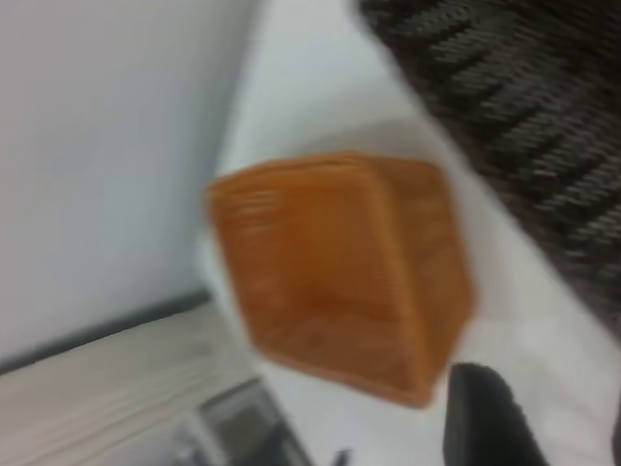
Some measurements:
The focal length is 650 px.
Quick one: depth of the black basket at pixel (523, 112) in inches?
Depth: 13.4 inches.
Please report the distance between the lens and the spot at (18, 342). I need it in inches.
Looks like 39.6 inches.
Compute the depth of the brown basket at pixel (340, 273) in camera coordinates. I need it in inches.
26.0 inches, roughly.
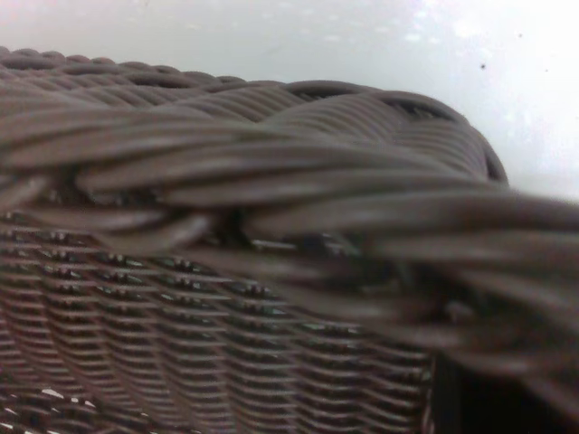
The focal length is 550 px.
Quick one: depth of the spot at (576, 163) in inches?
Depth: 5.6 inches.
